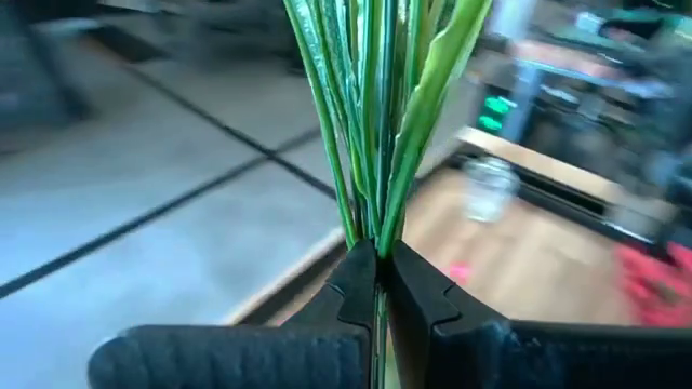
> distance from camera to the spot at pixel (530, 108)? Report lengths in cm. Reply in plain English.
The depth of the spot at pixel (530, 108) is 156.5 centimetres.
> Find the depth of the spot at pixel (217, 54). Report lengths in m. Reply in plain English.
The camera is separated from the spot at pixel (217, 54) by 3.609 metres.
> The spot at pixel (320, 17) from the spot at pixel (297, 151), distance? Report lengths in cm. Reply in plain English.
The estimated distance from the spot at pixel (297, 151) to the spot at pixel (320, 17) is 225.0 centimetres.
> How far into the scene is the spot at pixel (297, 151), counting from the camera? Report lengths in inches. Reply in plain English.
The distance between the lens and the spot at pixel (297, 151) is 91.0 inches.
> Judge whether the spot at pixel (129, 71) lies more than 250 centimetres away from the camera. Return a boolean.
true
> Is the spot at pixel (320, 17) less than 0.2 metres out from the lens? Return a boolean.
true
